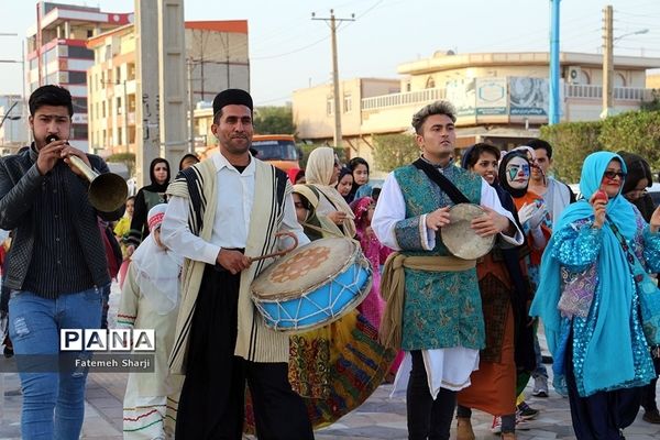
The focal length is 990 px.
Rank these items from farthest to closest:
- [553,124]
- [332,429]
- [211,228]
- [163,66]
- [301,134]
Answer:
[301,134]
[553,124]
[163,66]
[332,429]
[211,228]

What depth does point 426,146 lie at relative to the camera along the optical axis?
507 cm

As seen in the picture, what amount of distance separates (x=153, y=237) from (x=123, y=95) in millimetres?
71730

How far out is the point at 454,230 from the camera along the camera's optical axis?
4816mm

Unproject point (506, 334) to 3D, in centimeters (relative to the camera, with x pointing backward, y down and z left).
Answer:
(-564, 66, -101)

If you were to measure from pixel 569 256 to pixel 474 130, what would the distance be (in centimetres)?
3732

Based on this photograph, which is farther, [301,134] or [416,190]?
[301,134]

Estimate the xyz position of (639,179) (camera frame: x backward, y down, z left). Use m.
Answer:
(-6.20, -0.25, -1.94)

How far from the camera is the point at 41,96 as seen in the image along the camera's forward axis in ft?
14.7

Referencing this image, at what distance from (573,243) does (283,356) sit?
170 centimetres

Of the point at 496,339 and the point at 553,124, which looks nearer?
the point at 496,339

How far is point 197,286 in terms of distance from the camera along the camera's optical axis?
4.29 m

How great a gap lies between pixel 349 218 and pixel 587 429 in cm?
210

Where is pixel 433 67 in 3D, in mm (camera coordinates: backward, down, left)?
(-47750, -7352, -5016)

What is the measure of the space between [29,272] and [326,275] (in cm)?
139

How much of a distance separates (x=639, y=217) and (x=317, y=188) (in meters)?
2.07

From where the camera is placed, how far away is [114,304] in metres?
11.9

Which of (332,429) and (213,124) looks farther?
(332,429)

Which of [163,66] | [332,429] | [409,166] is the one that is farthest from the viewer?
[163,66]

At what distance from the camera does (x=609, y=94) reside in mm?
35062

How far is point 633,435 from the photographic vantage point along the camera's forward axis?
5953mm

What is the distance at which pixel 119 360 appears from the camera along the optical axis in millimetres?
5566

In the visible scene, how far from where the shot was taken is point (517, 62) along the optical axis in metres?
44.1
